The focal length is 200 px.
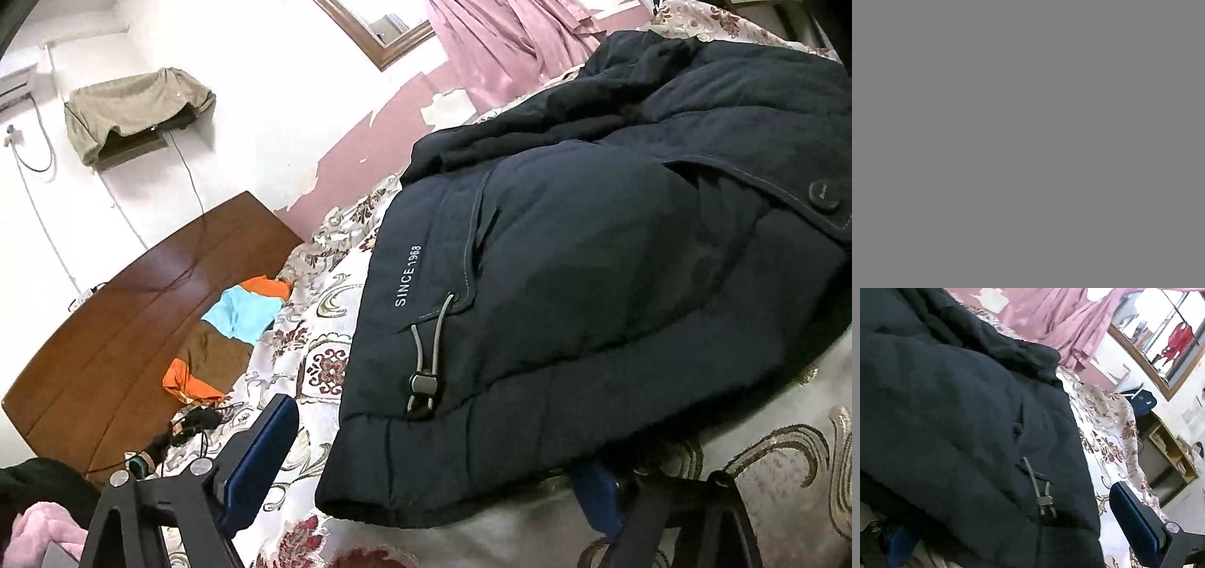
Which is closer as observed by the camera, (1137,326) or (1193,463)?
(1137,326)

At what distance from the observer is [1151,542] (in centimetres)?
6.5

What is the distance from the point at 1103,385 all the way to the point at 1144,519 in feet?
5.115

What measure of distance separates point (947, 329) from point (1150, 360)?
1.677m

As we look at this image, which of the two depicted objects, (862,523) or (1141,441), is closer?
(862,523)

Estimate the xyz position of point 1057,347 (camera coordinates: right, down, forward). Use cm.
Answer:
(17.1, -54.3, 129.5)

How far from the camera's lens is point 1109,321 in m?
1.232

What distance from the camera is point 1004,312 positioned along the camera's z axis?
1.215 meters

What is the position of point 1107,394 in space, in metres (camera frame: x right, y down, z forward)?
(0.524, -0.233, 1.330)

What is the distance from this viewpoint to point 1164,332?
134.5cm

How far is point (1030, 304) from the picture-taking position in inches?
46.21

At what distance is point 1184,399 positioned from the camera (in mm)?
1566

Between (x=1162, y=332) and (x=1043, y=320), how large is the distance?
1.055 metres

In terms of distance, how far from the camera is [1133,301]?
3.970 ft

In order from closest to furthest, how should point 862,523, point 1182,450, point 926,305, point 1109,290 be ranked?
1. point 862,523
2. point 926,305
3. point 1109,290
4. point 1182,450

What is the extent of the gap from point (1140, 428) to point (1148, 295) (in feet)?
3.508

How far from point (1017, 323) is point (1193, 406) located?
1861 millimetres

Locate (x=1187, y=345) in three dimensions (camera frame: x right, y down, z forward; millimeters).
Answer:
(1426, -736, 1341)

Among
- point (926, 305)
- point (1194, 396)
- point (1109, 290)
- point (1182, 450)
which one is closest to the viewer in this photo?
point (926, 305)

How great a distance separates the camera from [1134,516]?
8.3cm

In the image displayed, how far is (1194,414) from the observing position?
1.650 meters

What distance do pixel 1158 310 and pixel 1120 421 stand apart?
108.5cm

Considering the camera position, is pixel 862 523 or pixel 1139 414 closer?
pixel 862 523
